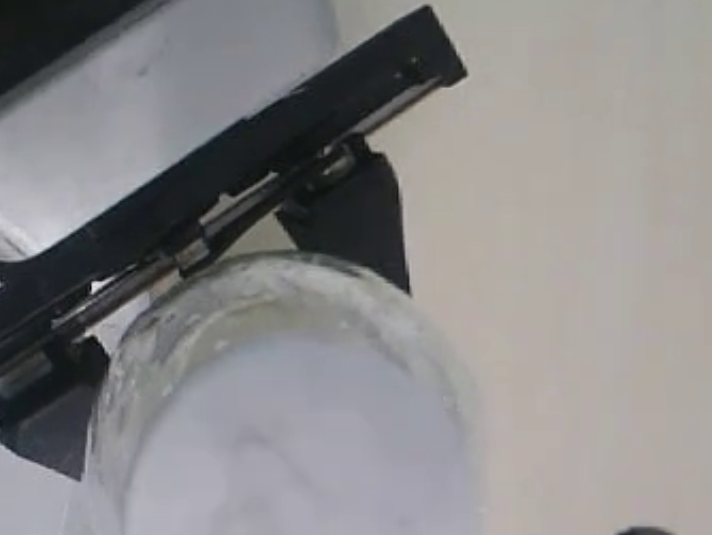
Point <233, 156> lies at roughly 22.3 centimeters from the camera.
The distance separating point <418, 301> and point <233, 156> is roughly 16.1 centimeters.
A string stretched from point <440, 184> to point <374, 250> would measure 15.0 centimeters.
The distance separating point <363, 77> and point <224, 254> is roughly 5.2 centimeters.
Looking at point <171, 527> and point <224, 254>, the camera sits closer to point <171, 527>.
